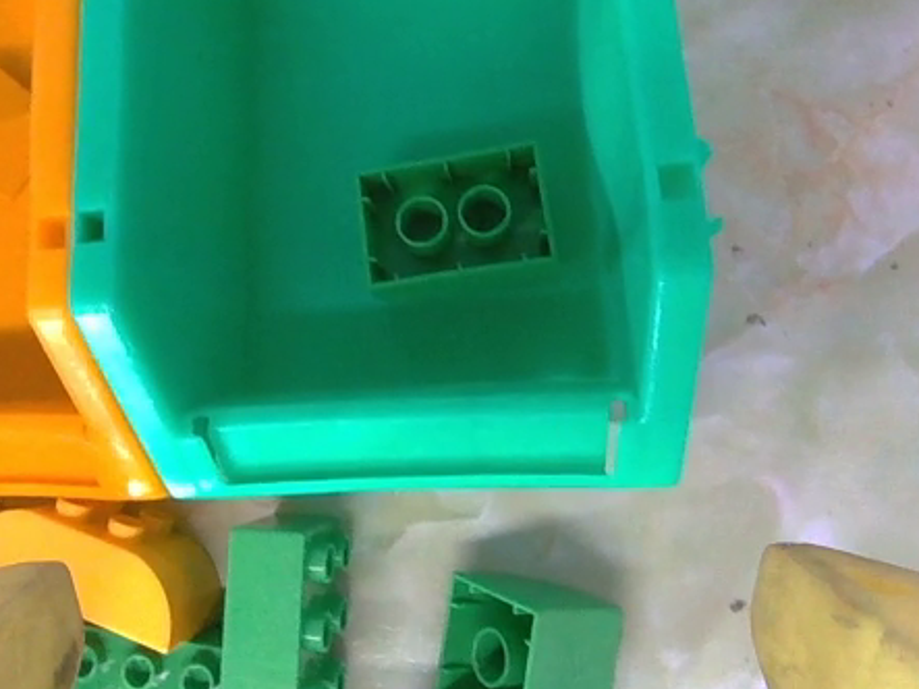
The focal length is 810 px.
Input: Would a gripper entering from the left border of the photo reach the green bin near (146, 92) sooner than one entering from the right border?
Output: yes
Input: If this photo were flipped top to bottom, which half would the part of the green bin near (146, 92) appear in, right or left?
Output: left
